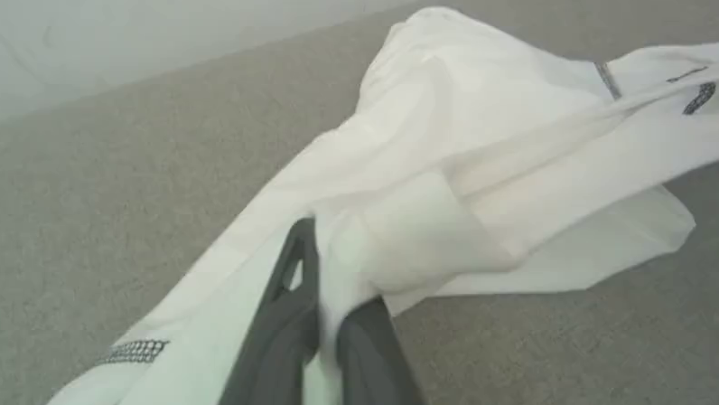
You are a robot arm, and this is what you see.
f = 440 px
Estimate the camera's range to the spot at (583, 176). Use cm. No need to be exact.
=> I'd estimate 15 centimetres.
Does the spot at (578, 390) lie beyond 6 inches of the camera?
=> Yes.
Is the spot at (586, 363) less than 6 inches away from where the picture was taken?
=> No.
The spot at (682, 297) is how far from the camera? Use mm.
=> Looks like 218 millimetres.
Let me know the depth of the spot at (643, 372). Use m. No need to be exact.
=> The camera is 0.20 metres from the spot at (643, 372).
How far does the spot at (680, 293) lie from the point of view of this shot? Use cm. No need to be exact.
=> It's about 22 centimetres away.
